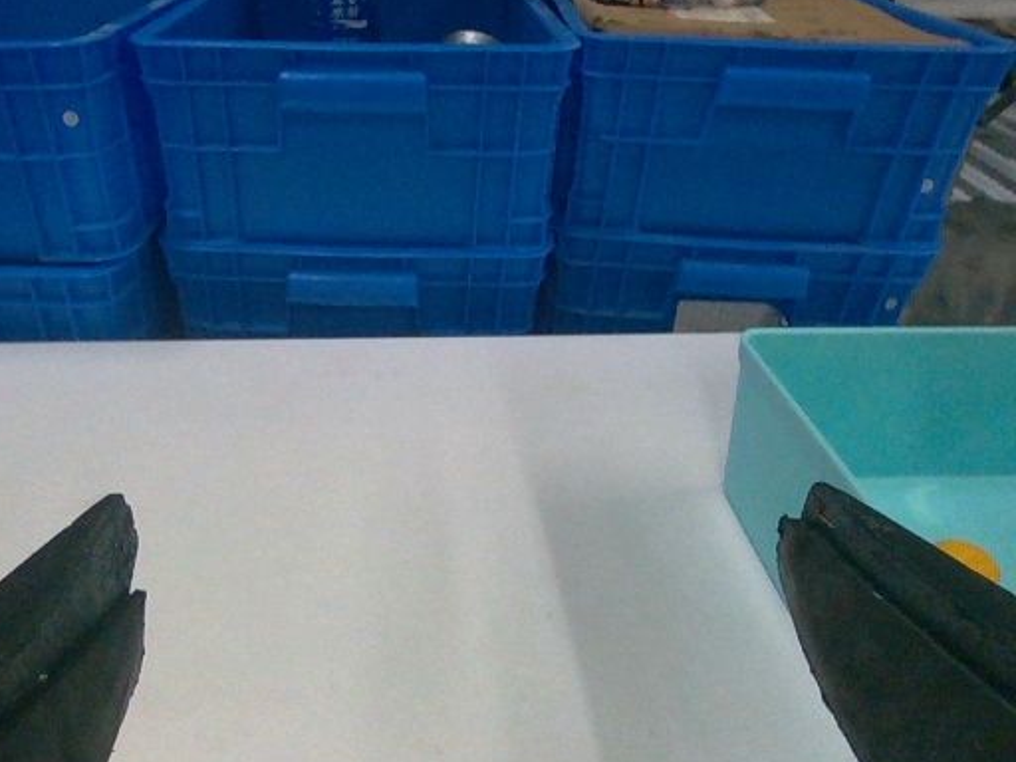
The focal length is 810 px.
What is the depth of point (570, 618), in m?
0.389
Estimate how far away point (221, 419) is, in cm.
52.9
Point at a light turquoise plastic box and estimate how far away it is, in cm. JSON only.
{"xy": [929, 459], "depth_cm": 46.6}
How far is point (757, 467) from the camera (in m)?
0.420
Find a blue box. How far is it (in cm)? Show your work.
Location: (405, 137)
Opposite edges: (155, 107), (556, 107)
Size in pixels = 556 - 155 = 401 px
Physical size ≈ 29.0 cm
Depth = focal length · physical size / size in pixels = 810 · 29.0 / 401 = 58.6 cm
